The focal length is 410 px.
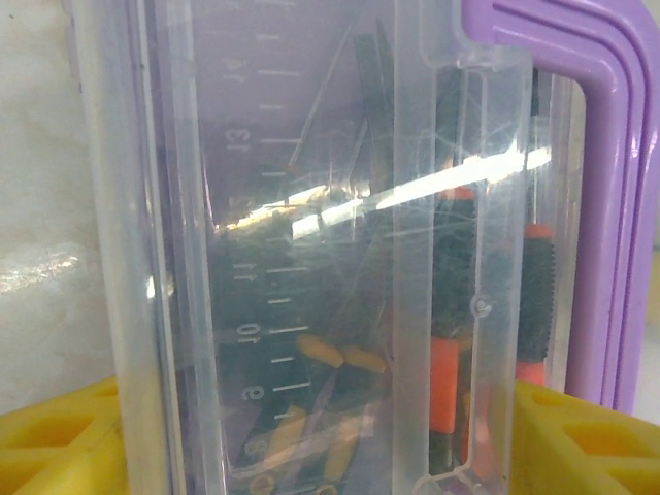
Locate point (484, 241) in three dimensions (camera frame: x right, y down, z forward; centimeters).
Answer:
(3.3, -0.2, 8.4)

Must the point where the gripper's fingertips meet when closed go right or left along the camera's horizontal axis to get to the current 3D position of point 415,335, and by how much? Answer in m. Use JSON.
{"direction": "right", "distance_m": 0.019}

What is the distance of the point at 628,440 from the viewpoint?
68mm

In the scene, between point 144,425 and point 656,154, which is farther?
point 656,154

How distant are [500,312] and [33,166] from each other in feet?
0.560

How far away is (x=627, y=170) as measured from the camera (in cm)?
9.5

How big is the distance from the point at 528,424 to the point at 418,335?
0.026 metres

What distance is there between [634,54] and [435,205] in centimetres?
6.0

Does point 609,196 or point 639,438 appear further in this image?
point 609,196

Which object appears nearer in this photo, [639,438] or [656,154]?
[639,438]

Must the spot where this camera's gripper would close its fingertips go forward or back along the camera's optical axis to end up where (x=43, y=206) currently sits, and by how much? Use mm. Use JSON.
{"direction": "forward", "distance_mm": 64}

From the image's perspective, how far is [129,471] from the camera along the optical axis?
0.076 meters

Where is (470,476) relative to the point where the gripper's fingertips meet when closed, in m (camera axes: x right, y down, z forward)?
(0.030, 0.014, -0.009)

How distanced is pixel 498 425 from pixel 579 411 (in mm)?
17

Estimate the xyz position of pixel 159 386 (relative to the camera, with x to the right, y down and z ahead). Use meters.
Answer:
(-0.029, 0.024, 0.072)

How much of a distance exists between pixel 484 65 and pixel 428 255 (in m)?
0.039

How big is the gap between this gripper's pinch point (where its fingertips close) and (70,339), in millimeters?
130

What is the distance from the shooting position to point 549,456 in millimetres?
68

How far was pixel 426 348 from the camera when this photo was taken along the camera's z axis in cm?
8.5

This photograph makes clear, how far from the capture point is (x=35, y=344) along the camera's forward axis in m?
0.163

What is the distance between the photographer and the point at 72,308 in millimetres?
167

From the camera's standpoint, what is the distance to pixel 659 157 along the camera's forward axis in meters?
0.095

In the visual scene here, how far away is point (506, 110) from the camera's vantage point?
0.082 meters

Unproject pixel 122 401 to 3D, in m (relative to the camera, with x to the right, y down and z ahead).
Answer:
(-0.036, 0.027, 0.072)

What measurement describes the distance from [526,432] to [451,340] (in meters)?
0.021
